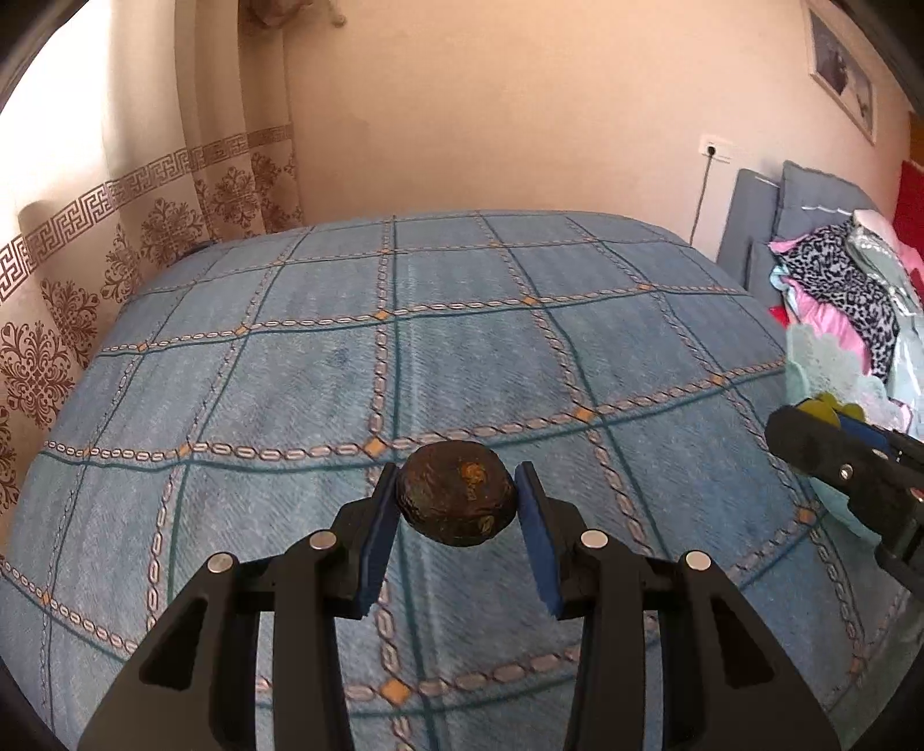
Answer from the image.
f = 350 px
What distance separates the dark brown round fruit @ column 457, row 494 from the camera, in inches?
4.0 in.
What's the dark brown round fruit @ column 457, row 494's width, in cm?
3.7 cm.
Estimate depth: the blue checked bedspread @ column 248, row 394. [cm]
21.3 cm.
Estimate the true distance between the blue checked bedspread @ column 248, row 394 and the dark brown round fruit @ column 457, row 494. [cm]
18.3 cm.
